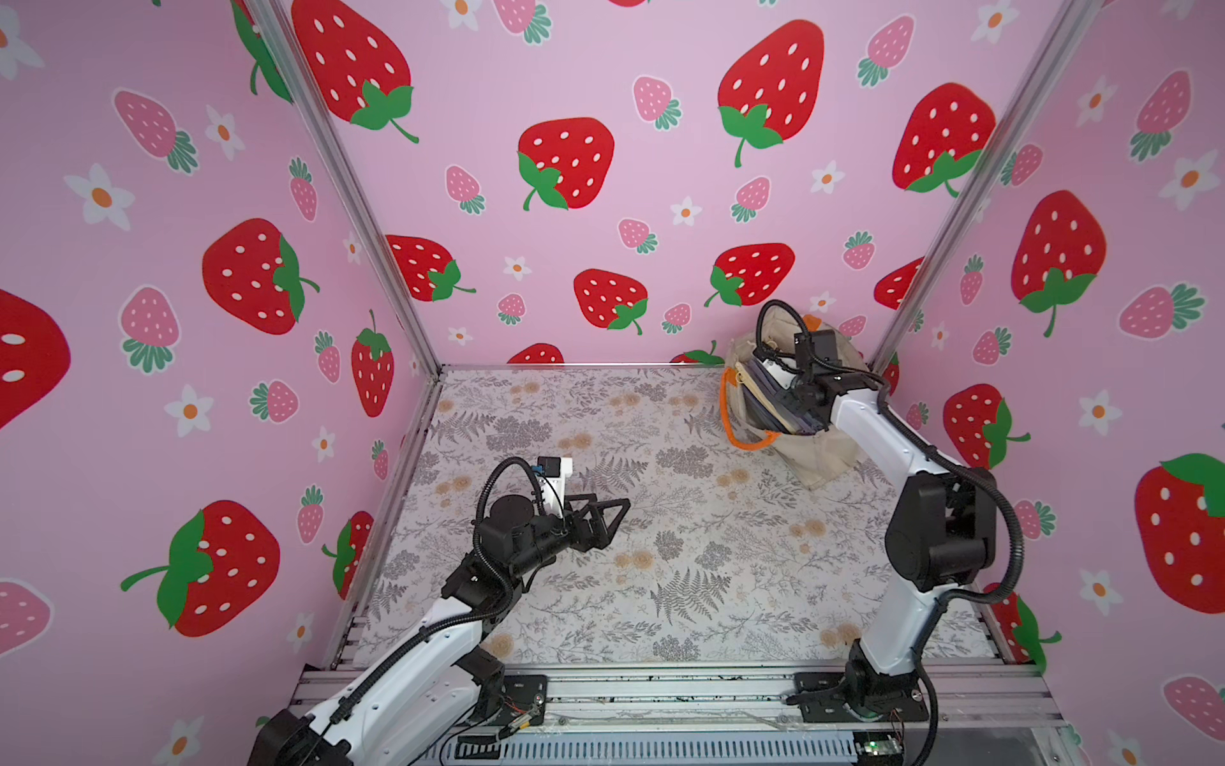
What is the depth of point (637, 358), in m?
1.247
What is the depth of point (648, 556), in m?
0.914
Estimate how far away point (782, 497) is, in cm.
99.8
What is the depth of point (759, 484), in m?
1.014
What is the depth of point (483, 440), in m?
1.096
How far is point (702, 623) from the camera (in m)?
0.838
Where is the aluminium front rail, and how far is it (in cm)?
(973, 717), 74.5 cm
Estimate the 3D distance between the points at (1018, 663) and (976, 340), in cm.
59.2
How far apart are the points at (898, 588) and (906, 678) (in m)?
0.180
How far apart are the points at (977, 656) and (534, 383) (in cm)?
106.4
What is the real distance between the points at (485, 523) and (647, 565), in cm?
40.8
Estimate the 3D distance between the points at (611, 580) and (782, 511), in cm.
38.3
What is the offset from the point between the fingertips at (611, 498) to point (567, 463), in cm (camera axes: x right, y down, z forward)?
-6.5, -6.5, -5.9
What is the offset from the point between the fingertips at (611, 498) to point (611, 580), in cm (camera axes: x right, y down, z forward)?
-0.5, 17.6, 11.4
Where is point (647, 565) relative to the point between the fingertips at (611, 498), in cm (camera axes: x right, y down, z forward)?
6.5, 15.4, 13.0
